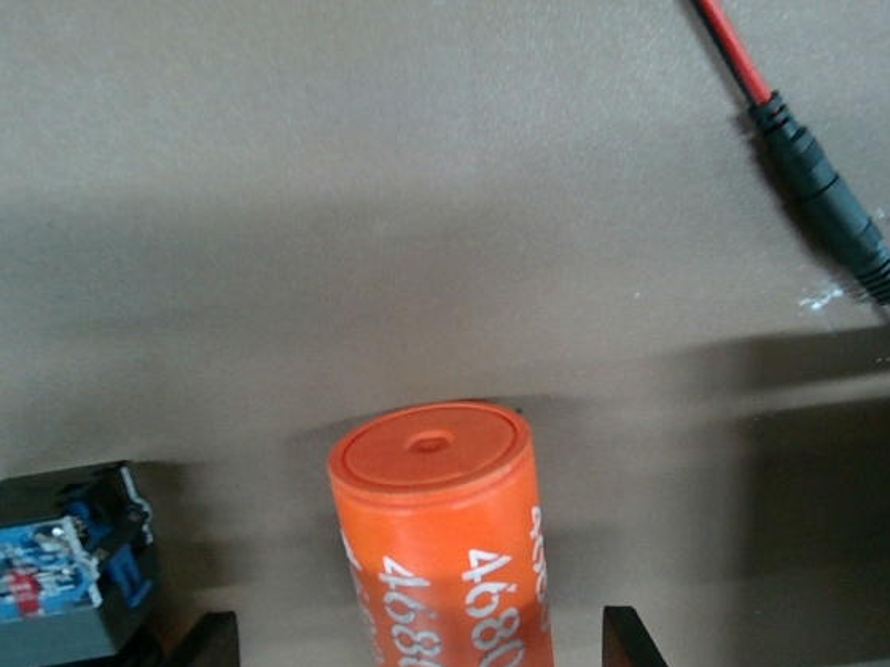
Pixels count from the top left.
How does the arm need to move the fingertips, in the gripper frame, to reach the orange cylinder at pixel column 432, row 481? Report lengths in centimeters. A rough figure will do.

0 cm right, 5 cm up, 4 cm back

